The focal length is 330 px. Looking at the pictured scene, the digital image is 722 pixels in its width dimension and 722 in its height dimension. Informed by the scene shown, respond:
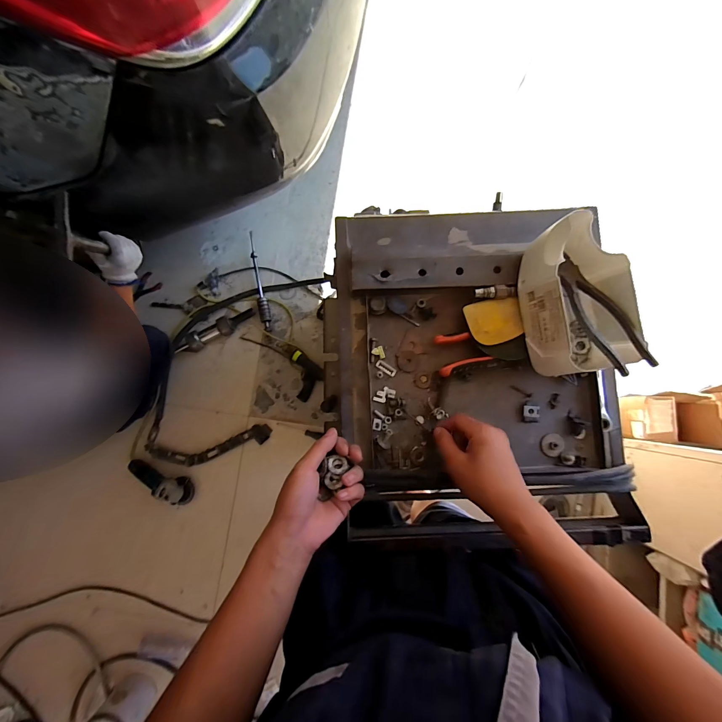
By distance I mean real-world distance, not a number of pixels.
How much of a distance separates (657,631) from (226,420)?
52.71 inches

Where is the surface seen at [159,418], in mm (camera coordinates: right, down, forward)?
(-796, 227, 1311)

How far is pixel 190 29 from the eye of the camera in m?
0.620

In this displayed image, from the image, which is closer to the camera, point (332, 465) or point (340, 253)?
point (332, 465)

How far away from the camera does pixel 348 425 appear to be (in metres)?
0.454

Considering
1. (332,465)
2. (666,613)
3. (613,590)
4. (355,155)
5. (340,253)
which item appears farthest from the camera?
(355,155)

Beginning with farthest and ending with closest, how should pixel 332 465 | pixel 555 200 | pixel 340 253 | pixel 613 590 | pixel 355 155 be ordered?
pixel 555 200, pixel 355 155, pixel 340 253, pixel 332 465, pixel 613 590

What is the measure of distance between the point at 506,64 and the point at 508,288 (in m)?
1.860

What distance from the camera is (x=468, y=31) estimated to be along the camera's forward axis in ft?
5.401

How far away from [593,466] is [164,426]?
1391 millimetres

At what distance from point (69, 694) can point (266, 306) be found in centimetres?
162.5

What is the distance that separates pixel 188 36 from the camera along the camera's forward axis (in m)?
0.625

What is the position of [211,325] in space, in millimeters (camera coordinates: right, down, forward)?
(-617, -147, 1372)

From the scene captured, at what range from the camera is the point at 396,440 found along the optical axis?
0.450m

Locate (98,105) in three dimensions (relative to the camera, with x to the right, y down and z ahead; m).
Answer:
(-0.523, -0.508, 0.660)

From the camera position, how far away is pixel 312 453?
0.367 m

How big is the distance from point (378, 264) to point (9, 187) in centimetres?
99.4

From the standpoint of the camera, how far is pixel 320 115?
1100mm

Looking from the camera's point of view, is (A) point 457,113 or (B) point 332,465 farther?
(A) point 457,113

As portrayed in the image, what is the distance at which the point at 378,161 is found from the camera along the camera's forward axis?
61.75 inches

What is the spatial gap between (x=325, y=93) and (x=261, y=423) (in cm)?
119.3

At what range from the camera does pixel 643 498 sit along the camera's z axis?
3.633ft
